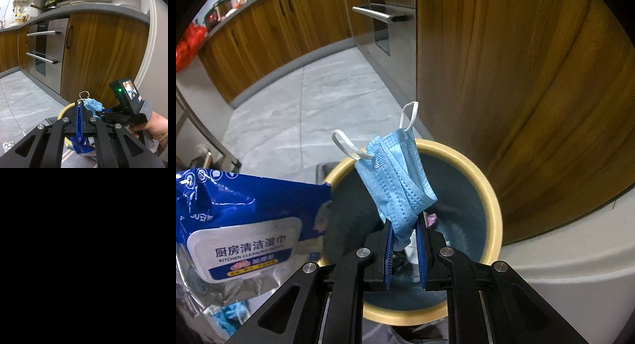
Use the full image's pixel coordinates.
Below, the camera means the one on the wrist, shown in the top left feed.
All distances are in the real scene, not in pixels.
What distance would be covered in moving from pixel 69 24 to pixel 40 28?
330 mm

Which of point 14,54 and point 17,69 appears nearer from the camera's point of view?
point 14,54

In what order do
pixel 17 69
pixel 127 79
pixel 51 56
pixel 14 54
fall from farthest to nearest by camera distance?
1. pixel 17 69
2. pixel 14 54
3. pixel 51 56
4. pixel 127 79

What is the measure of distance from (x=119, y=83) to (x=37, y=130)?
15.9 cm

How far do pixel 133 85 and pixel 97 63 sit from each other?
25.1 centimetres

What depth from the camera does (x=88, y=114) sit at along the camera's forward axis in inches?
3.68

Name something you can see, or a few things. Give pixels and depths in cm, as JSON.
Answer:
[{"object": "steel oven", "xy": [44, 51], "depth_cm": 56.3}]

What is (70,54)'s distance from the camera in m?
0.458

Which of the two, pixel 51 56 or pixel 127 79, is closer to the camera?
pixel 127 79

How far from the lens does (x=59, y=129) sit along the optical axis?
6.4 cm

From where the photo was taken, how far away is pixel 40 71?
70.2cm

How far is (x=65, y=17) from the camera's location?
0.360 m

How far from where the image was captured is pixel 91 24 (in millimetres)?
323

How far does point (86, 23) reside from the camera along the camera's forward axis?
1.083 feet

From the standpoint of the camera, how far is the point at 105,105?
0.470 metres

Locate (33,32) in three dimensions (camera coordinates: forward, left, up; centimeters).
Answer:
(55.1, 49.9, 53.1)

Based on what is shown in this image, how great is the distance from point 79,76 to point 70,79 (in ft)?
0.273

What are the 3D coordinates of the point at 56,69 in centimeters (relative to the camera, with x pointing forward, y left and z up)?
(56.9, 20.6, 10.8)
